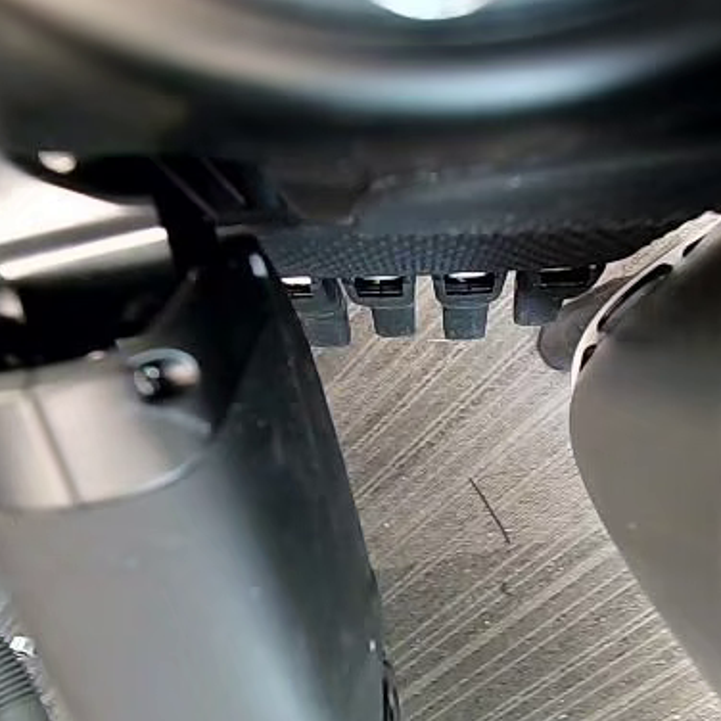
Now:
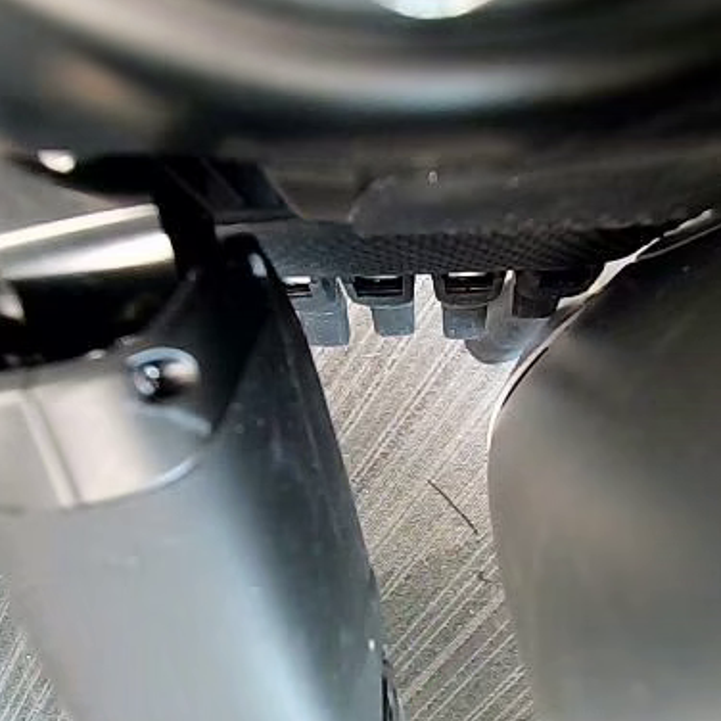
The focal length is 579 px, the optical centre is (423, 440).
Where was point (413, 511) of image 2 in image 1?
[447, 507]
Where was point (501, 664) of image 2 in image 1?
[507, 684]
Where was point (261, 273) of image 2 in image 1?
on the gripper
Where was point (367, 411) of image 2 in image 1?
[421, 396]
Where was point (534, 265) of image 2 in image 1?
on the gripper
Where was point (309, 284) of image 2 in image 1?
on the gripper
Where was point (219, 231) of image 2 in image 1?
on the gripper
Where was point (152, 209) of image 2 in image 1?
on the gripper
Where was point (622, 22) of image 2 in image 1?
on the gripper
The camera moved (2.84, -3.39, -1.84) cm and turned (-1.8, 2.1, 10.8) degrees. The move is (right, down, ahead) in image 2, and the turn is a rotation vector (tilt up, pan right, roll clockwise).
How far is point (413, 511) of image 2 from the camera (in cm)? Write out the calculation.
In image 1: (447, 507)
Lens distortion: small
Corrected for the turn = (447, 507) rotated by (1.8, -2.1, -10.8) degrees = (436, 485)
Shift in y = 485 - 511 = -26 px
Pixels from centre = 485 - 440 = 45 px
Depth = (focal length * move down - pixels from centre * move ahead) / shift = (579 * (-3.39) - 45 * (-1.84)) / (-26) = (-1962.81 - (-82.8)) / (-26) = -1880.01 / (-26) = 72.3 cm
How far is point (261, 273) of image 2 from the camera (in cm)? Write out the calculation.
In image 1: it moves with the camera, so can't triangulate
Depth ≈ 6.1 cm
